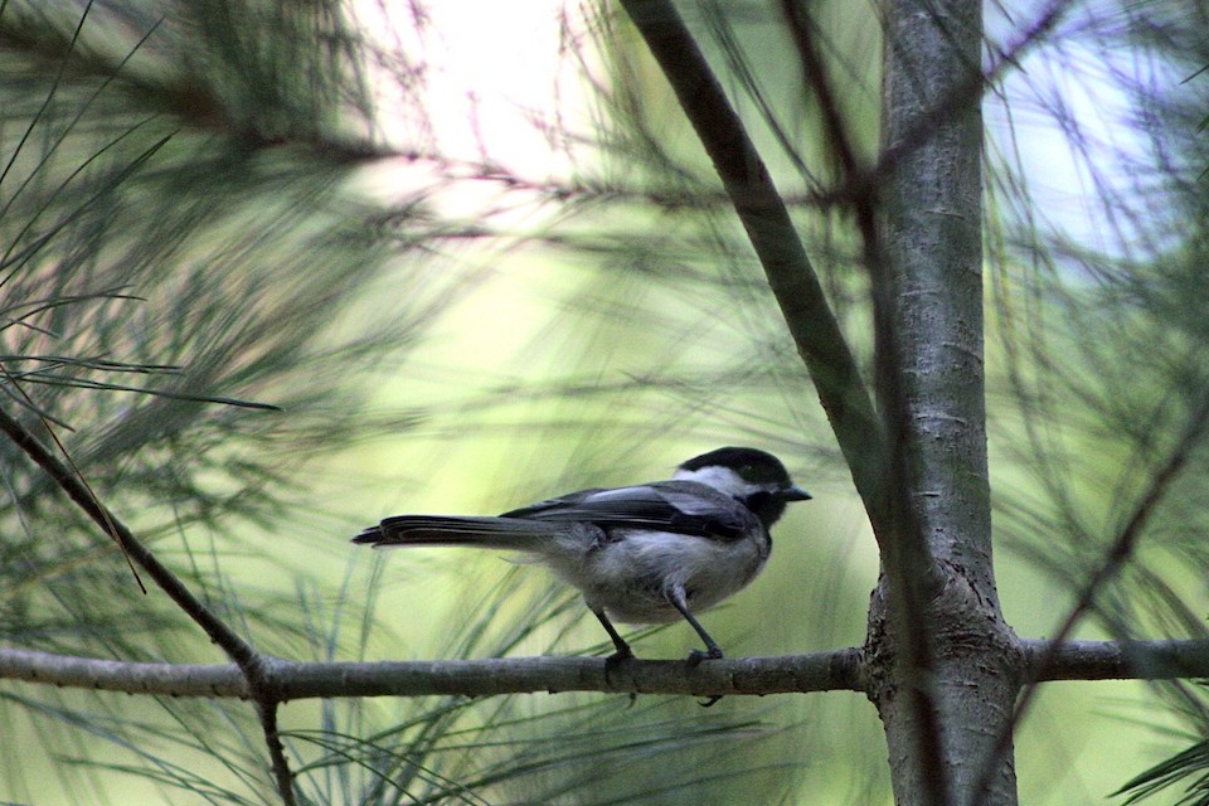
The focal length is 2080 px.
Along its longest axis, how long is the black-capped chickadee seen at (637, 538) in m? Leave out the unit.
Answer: 0.147
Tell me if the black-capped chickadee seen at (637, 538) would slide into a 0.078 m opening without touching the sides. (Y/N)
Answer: Y
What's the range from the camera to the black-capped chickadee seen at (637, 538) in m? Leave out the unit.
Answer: 0.669
